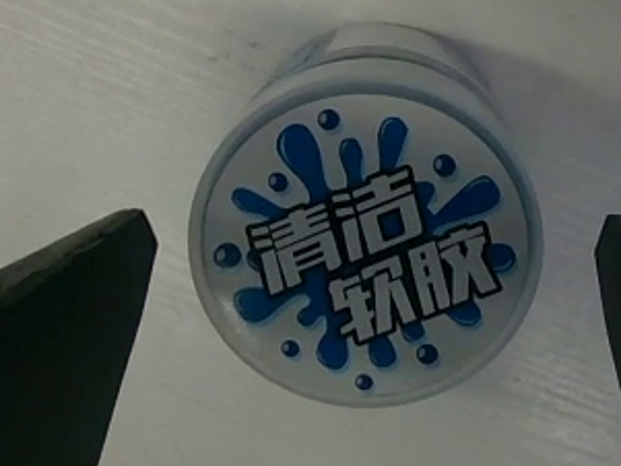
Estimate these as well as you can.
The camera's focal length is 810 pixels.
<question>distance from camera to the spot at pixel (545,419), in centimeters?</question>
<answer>23.5 cm.</answer>
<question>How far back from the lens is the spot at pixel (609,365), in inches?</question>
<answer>8.9 in.</answer>
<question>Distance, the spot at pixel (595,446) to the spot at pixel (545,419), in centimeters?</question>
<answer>1.7 cm.</answer>
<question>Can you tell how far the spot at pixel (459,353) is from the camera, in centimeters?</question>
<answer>15.1 cm.</answer>
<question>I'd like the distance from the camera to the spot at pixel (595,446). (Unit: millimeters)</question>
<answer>236 mm.</answer>
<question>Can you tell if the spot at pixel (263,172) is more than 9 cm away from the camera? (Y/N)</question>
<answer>Y.</answer>
